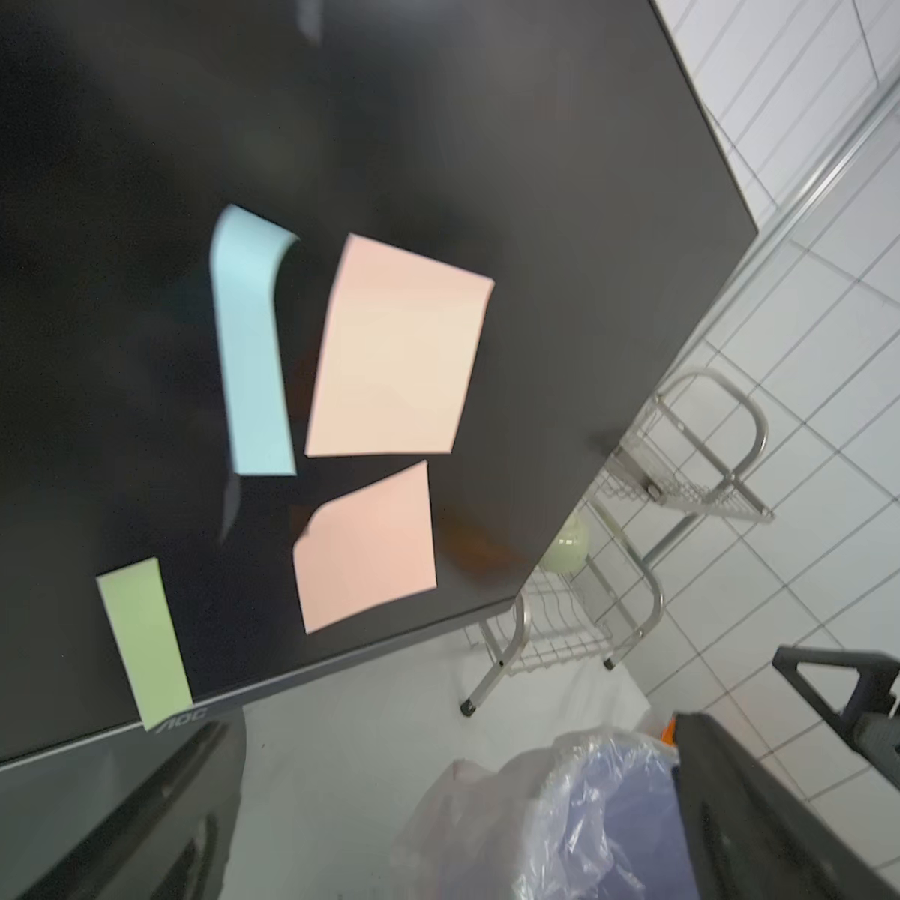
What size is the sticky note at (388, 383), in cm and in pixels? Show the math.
Actual size ~ 8.5 cm
Edge pixels: (371, 453), (420, 256)
Apparent size = sqrt((420 - 371)**2 + (453 - 256)**2) = 203 px
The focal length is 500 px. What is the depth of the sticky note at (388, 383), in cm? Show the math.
Distance = focal length * actual size / apparent size = 500 * 8.5 / 203 = 20.9 cm
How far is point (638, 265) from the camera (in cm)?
28.6
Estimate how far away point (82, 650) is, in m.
0.20
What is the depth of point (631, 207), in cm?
25.3
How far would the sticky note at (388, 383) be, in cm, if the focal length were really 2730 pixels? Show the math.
Distance = focal length * actual size / apparent size = 2730 * 8.5 / 203 = 114.3 cm
